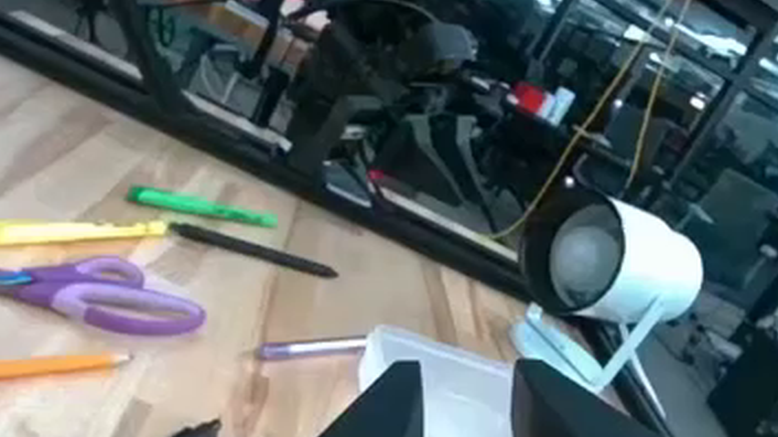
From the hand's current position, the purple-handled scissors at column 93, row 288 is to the left.
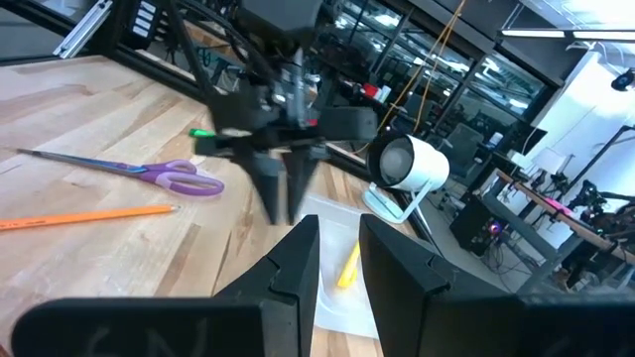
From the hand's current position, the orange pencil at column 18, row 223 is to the left.
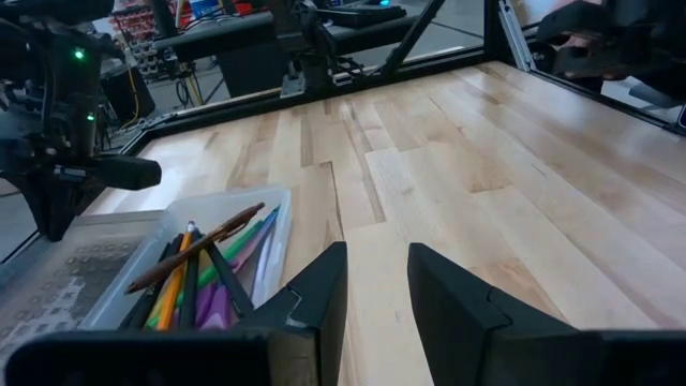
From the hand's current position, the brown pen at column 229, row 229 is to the left.
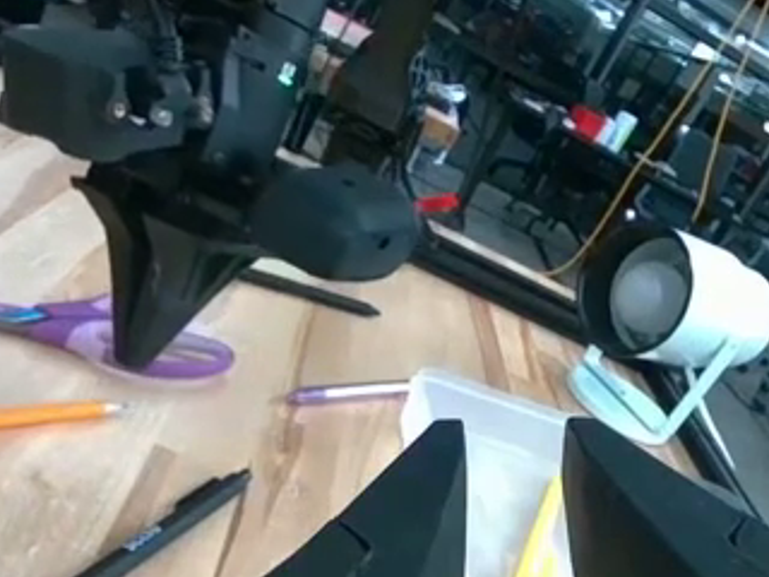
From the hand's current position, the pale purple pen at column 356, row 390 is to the left.
